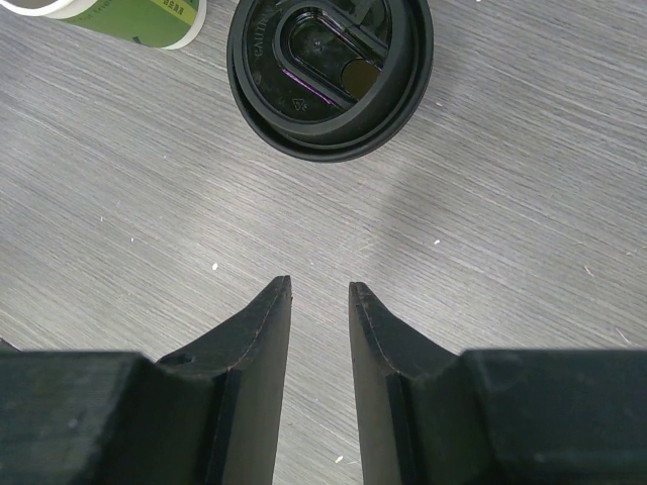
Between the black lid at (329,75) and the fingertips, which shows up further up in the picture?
The black lid at (329,75).
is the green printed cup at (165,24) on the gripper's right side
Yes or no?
No.
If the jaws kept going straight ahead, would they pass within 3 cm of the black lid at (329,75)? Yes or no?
No.
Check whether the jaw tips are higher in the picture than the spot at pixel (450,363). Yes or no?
Yes.
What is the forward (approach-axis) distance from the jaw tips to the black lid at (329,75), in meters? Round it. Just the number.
0.07
